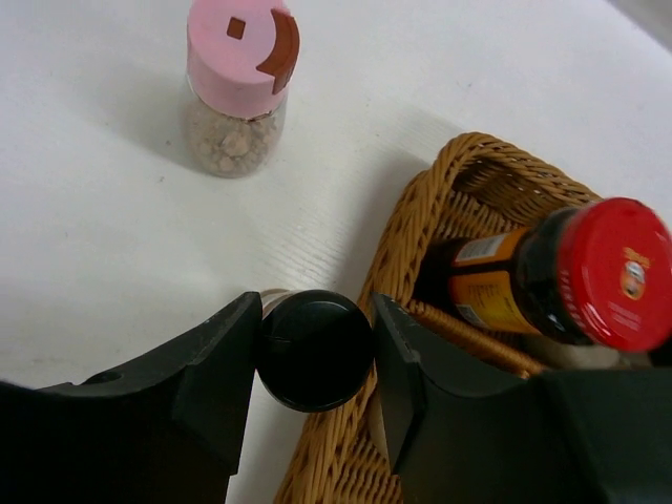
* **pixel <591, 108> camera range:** 37.2 cm
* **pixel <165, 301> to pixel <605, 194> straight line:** 37.8 cm
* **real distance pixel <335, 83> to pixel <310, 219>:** 10.4 cm
